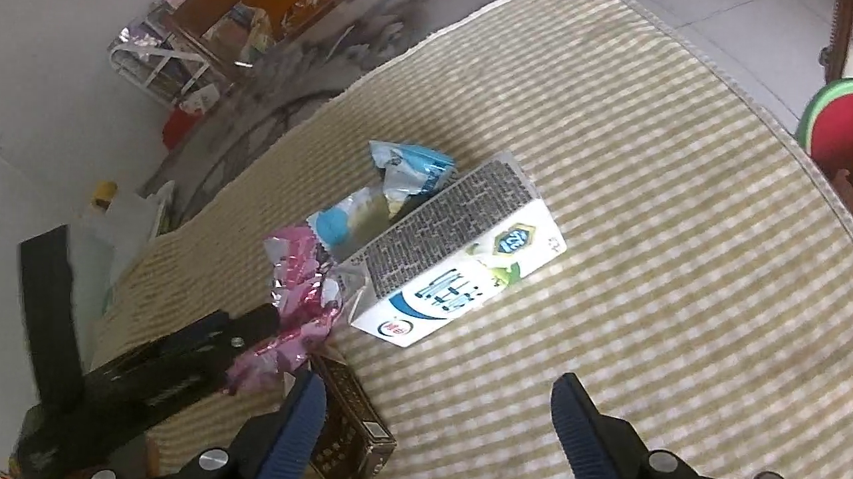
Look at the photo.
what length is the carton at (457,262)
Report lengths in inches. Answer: Approximately 4.2 inches.
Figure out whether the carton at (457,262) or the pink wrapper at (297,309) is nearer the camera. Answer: The carton.
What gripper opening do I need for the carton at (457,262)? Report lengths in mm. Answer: Approximately 61 millimetres.
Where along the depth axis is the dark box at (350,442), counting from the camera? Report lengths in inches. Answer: Approximately 8.3 inches.
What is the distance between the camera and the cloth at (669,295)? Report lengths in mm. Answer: Approximately 175 millimetres.
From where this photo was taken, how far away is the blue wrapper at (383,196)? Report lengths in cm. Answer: Approximately 21.9 centimetres.
